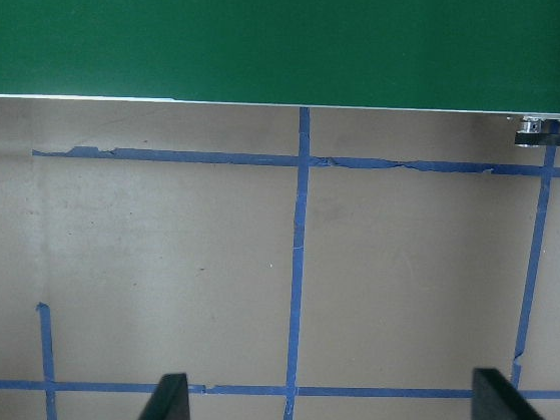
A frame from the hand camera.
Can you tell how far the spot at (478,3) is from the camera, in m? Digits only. 0.349
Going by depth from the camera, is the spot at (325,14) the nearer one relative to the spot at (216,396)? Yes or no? Yes
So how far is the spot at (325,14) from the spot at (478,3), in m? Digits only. 0.117
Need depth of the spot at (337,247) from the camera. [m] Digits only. 0.459
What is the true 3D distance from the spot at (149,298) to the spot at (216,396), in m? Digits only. 0.127
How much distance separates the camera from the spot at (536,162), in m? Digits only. 0.445
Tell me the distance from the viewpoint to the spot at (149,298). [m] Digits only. 0.468
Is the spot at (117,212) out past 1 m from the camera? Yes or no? No
